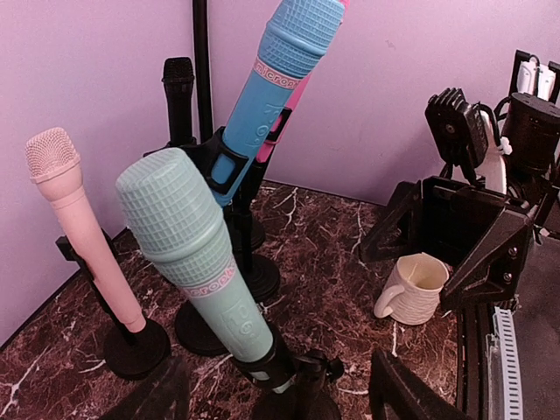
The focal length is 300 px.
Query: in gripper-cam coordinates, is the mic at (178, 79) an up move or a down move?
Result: Shift up, then it points at the mic at (178, 79).
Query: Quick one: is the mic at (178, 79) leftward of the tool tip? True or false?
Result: True
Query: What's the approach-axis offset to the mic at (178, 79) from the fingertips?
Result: 361 millimeters along the approach axis.
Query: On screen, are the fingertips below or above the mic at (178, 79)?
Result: In the picture, the fingertips are below the mic at (178, 79).
